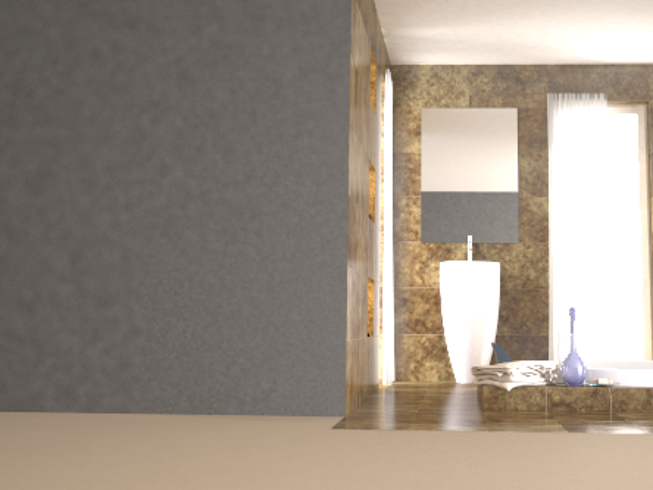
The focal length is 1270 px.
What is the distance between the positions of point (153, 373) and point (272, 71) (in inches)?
62.8

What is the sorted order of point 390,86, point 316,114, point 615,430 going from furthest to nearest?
point 390,86 > point 316,114 > point 615,430

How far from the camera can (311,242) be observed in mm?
6340

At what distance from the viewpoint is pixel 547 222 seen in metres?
10.0

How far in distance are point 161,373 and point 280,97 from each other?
1468 mm

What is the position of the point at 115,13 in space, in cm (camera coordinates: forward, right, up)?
(651, -109, 120)

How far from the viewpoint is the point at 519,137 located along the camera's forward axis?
10.1 meters

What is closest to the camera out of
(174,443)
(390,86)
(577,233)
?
(174,443)

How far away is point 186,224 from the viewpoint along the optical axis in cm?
641

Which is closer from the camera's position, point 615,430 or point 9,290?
point 615,430

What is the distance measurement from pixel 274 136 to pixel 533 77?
424cm

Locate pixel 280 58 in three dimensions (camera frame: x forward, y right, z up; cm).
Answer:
(641, -24, 95)

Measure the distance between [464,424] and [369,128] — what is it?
2517 mm

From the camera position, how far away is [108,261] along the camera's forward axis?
6.44 m

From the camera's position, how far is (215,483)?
3709 millimetres

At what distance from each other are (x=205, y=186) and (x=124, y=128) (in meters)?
0.51

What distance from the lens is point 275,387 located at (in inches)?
249

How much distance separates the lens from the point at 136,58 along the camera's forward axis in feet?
21.3

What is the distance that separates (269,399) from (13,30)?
2.30 m

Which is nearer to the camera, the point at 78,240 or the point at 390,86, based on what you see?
the point at 78,240

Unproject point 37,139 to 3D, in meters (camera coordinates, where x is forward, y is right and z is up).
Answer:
(6.51, -1.47, 0.55)

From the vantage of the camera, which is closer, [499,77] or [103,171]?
[103,171]

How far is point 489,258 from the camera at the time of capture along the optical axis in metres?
10.0
